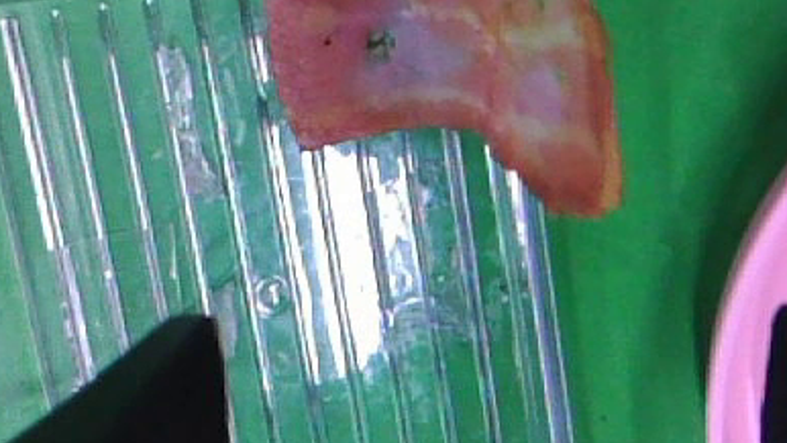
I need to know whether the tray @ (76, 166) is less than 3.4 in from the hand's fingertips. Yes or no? no
